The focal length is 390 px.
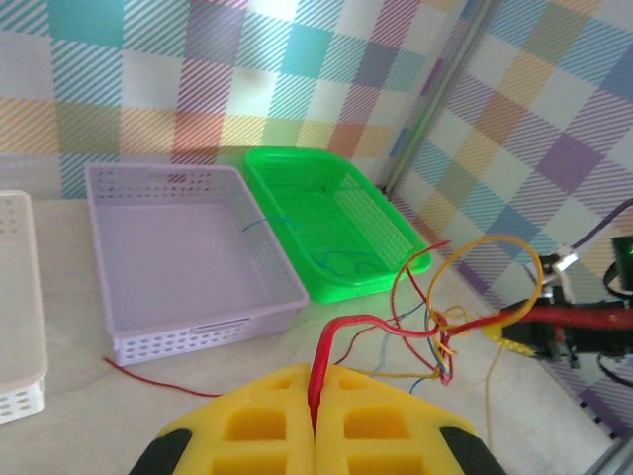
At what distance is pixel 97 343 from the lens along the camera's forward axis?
47.9 cm

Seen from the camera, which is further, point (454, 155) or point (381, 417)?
point (454, 155)

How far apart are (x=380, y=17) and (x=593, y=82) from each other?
403 millimetres

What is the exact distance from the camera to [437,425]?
0.063 metres

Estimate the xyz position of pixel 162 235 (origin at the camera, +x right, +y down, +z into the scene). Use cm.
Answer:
(-24.9, -0.6, 65.3)

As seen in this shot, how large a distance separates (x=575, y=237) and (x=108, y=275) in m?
0.822

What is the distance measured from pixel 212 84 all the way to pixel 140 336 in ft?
1.438

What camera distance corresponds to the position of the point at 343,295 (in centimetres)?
64.1

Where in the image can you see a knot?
[445,342]

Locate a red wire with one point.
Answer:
(350, 321)

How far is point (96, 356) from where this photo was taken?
46.7 cm

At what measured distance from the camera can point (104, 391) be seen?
0.441 metres

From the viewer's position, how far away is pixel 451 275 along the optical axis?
853 mm

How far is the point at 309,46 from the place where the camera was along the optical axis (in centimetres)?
69.8

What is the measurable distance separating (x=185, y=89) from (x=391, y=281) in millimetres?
473

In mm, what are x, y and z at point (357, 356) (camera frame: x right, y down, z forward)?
(72, 182, 600)

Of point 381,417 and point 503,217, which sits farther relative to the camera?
point 503,217

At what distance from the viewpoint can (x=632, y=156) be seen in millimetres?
657

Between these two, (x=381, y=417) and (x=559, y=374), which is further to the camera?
(x=559, y=374)
